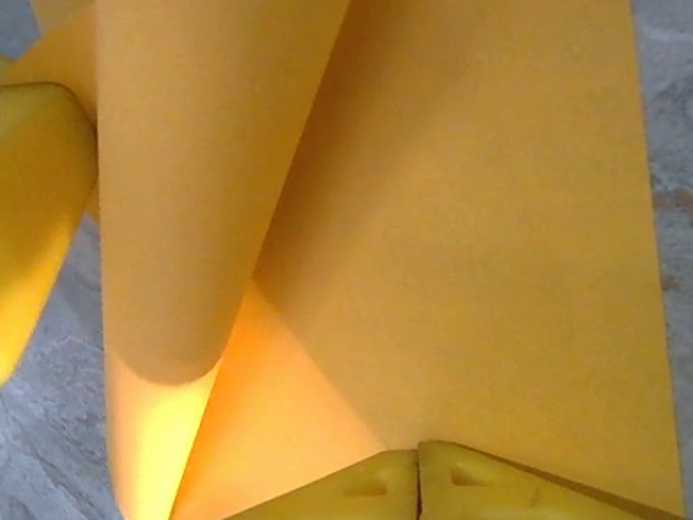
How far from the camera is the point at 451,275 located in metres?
0.079

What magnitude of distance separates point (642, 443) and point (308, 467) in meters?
0.058

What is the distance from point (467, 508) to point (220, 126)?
0.160 ft

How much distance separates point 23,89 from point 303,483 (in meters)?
0.073

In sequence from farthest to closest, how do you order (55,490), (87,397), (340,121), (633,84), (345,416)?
1. (55,490)
2. (87,397)
3. (345,416)
4. (340,121)
5. (633,84)

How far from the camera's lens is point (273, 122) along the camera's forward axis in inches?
3.09

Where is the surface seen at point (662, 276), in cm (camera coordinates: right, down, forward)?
(3.0, 0.2, 6.2)

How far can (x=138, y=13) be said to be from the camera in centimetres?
7.2

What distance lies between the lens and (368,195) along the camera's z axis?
0.271ft

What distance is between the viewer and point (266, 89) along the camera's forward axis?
0.244 ft

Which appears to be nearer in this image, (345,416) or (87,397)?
(345,416)

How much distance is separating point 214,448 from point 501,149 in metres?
0.086

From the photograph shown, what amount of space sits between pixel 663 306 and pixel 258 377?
0.067 meters

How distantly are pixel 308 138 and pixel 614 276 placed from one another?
4.0cm

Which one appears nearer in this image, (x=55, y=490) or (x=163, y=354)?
(x=163, y=354)

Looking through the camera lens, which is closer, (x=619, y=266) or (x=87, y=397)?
(x=619, y=266)

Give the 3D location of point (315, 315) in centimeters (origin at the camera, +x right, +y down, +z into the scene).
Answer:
(-0.4, 0.8, 9.8)

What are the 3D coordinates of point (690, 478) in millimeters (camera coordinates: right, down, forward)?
(35, 22, 68)

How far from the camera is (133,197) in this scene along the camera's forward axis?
87 millimetres

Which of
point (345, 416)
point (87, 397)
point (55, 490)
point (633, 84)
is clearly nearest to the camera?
point (633, 84)

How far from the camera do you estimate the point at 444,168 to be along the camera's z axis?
0.074 meters

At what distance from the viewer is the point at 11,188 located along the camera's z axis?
3.62 inches

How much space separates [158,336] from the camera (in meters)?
0.100
